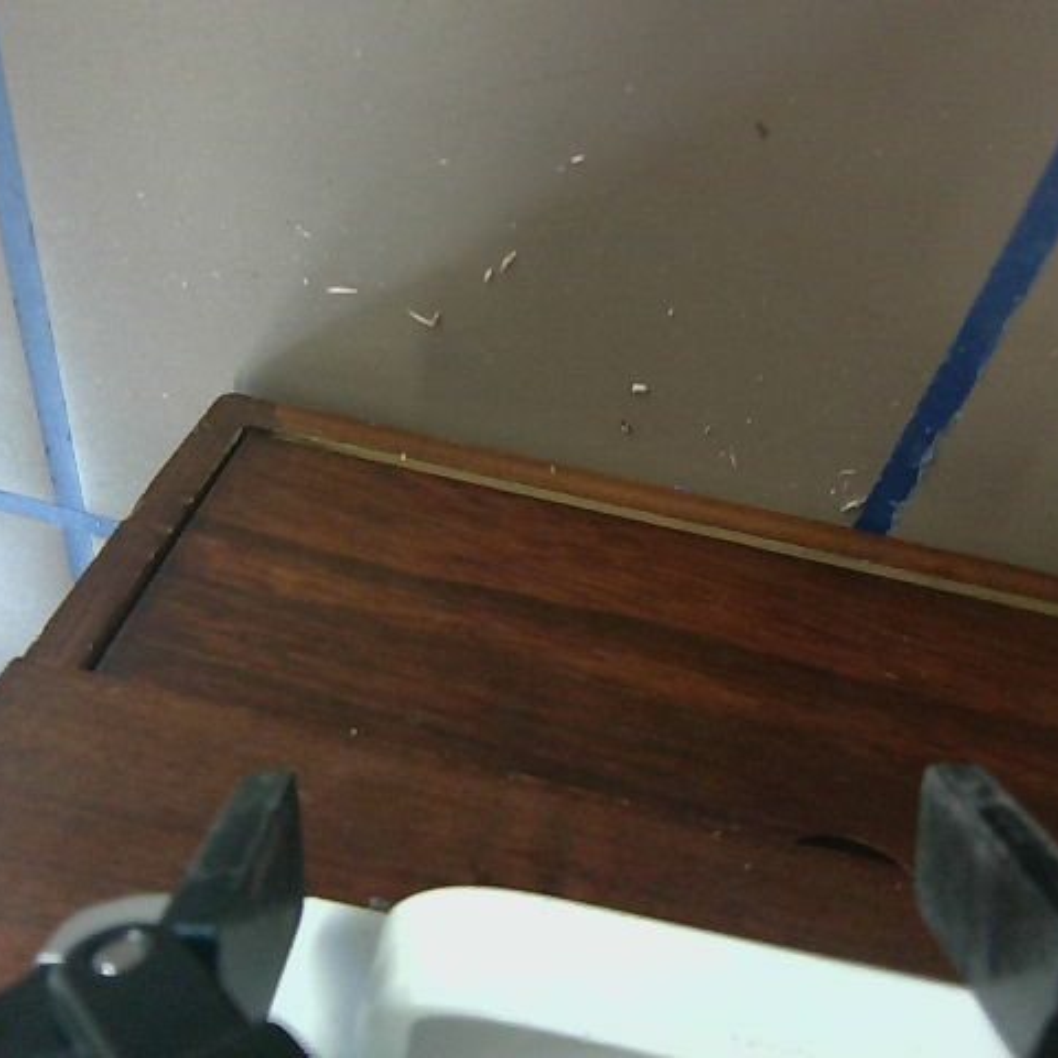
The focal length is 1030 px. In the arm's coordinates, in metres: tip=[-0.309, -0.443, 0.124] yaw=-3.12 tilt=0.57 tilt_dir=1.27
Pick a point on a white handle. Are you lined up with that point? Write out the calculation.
White handle: at (657, 970)
Where the gripper would land: (690, 335)
Gap right in the image ≈ 0.012 m, after correcting for the viewing angle (in raw pixels, the point is left of the landing spot)
Gap up in the image ≈ -0.022 m
Image right, in the arm's axes = (cos(yaw), sin(yaw)) = (cos(-3.12), sin(-3.12)) = (-1.000, -0.022)
Image up, in the arm's axes = (-sin(yaw), cos(yaw)) = (0.022, -1.000)
Move = gap right × image right + gap up × image up = 0.012 × (-1.000, -0.022) + (-0.022) × (0.022, -1.000) = (-0.012, 0.022) m
Goal = tip + move = (-0.309, -0.443) + (-0.012, 0.022) = (-0.321, -0.421) m
Distance to move = √((-0.012)² + 0.022²) = 0.025 m
Lined up (within 0.02 m)? 0.025 ≥ 0.02, so no
